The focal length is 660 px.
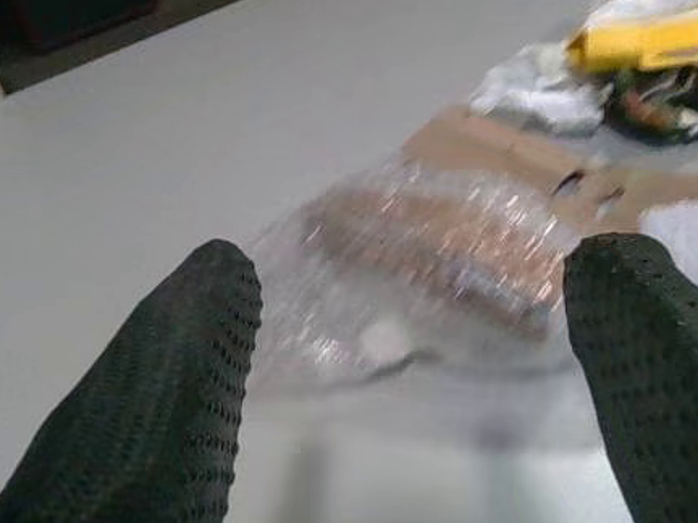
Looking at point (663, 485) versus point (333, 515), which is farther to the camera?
point (333, 515)

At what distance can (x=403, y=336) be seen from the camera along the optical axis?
0.260 meters

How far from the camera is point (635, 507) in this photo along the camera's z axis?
8.1cm

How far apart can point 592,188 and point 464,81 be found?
163 mm

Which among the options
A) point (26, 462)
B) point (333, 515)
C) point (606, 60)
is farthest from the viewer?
point (606, 60)

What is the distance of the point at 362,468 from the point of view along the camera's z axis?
0.226 m

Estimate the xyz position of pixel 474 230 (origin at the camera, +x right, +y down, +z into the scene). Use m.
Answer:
(0.047, -0.012, 0.244)

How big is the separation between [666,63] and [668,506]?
31.4cm

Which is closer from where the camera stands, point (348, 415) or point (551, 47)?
point (348, 415)

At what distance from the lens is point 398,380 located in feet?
0.833

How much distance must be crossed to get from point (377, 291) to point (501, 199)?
0.197ft

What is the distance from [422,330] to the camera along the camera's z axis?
256mm

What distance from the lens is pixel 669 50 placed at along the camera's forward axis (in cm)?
33.4

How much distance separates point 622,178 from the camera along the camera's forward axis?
32.1 centimetres

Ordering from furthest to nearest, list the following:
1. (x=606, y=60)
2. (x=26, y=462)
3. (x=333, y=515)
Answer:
(x=606, y=60)
(x=333, y=515)
(x=26, y=462)

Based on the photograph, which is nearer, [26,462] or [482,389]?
[26,462]

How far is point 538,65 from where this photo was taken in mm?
401

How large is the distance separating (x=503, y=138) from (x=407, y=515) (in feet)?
0.703

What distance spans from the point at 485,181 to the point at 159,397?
218 millimetres

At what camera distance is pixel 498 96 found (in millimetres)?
375

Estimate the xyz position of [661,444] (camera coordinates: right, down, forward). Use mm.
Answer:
(35, 20, 74)

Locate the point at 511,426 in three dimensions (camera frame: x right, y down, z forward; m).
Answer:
(0.056, 0.056, 0.228)

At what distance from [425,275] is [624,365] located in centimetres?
15.8
